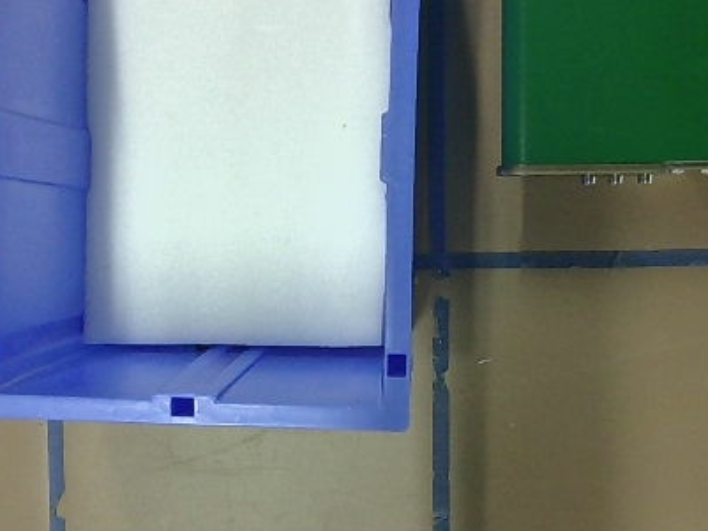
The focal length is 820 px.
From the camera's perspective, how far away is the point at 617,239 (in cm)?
48.4

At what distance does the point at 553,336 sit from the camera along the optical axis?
490mm

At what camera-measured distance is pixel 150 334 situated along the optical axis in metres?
0.469

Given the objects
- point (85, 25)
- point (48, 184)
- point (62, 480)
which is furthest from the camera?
point (62, 480)

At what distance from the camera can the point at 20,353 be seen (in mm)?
399

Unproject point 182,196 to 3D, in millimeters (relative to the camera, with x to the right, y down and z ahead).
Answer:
(-98, -39, 466)

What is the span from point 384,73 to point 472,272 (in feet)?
0.423

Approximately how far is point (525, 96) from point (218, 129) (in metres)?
0.171

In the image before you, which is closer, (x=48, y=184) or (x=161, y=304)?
(x=48, y=184)

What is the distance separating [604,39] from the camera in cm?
41.2

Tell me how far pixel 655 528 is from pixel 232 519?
259mm

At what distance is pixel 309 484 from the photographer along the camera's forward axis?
0.506 meters

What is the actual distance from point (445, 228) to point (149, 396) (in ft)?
0.677

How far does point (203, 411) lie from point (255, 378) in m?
0.052

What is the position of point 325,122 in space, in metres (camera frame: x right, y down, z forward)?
(-0.016, -0.081, 0.461)

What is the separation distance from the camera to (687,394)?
48.7cm

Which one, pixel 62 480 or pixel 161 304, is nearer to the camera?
pixel 161 304

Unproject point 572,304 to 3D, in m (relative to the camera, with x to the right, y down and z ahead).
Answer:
(0.131, 0.023, 0.488)

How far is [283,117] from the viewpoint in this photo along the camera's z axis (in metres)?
0.462

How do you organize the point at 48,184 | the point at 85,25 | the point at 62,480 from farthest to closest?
the point at 62,480, the point at 85,25, the point at 48,184

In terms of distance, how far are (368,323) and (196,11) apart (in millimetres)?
202

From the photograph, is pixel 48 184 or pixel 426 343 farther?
pixel 426 343

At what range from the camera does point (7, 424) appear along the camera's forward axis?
0.517 meters
